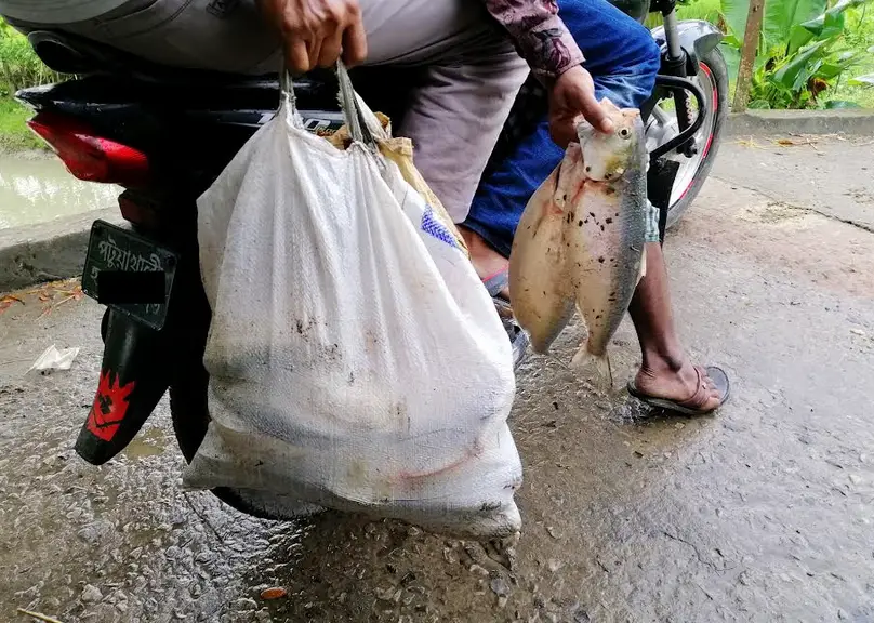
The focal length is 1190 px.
Q1. the flip flop near x=696, y=397 how wide
Report lengths in meters. Roughly is fine. Leave out the unit.
A1. 0.1

Q2. would the bulging sack near x=349, y=343 be more than 0.2 meters across
A2. yes

Q3. How far is the flip flop near x=696, y=397 away from the license plate near x=129, y=274? Report lengths in meters. Roughly is fine. Leave out the unit.
A3. 1.3

